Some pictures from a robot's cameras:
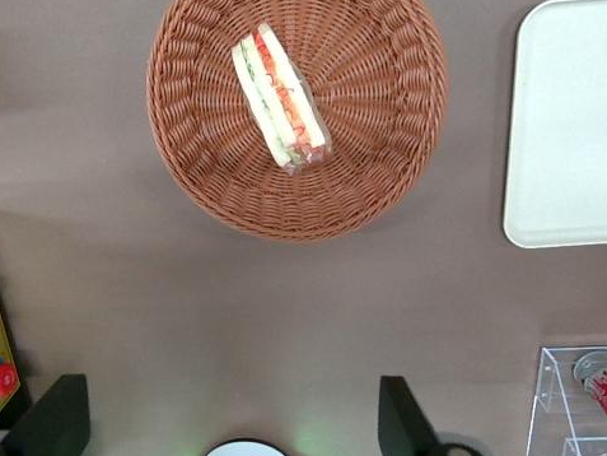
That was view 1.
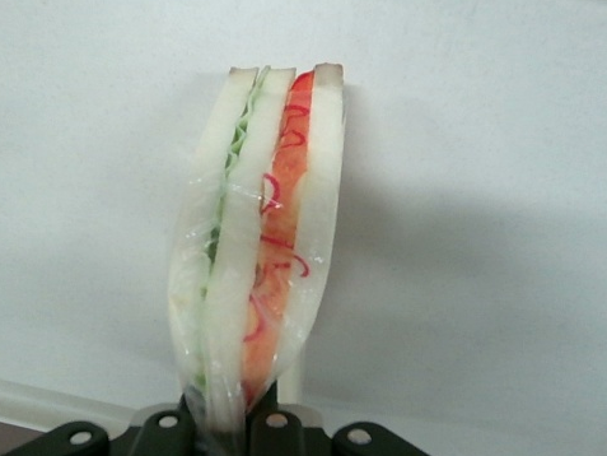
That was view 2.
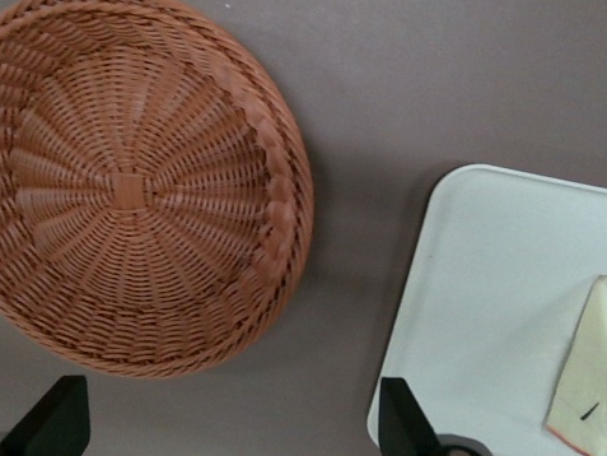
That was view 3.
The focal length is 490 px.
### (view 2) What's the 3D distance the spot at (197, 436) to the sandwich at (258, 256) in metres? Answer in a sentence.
I get 0.049 meters.

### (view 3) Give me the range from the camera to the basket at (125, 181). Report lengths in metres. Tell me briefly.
Looks like 0.391 meters.

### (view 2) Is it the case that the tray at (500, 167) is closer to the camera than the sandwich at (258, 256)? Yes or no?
No

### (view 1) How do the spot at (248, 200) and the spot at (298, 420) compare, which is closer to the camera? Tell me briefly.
Looks like the spot at (248, 200).

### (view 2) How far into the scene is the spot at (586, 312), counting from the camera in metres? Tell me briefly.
Close to 0.239 meters.

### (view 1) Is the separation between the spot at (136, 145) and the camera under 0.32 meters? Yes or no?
No

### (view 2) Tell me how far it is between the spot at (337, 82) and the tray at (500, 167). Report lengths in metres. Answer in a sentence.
It comes to 0.093 meters.

